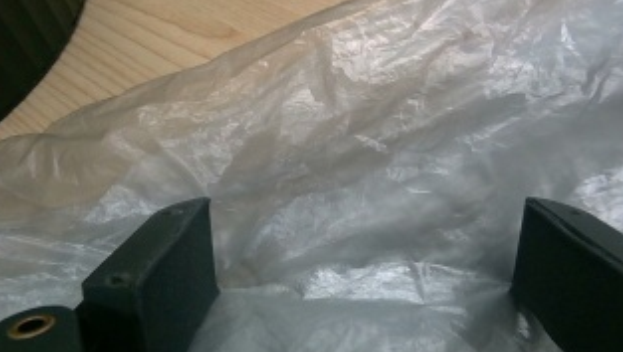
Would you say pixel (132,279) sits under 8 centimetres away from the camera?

Yes

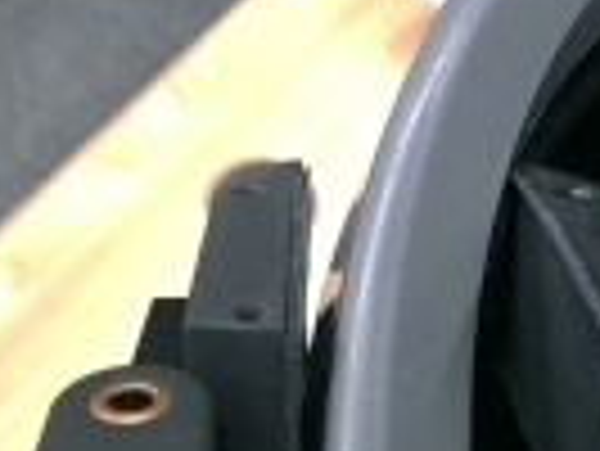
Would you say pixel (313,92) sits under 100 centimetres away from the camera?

Yes

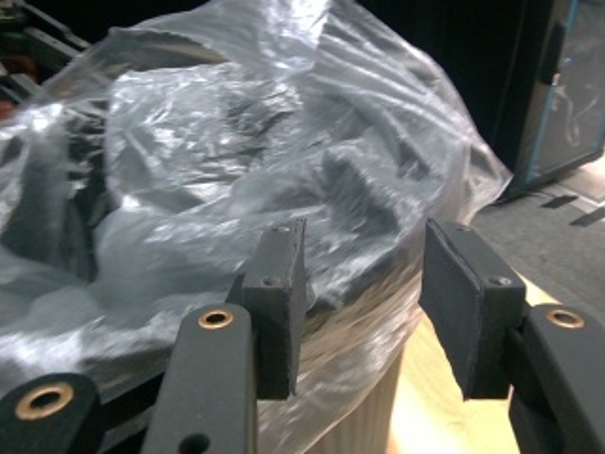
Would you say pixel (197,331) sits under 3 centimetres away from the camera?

No

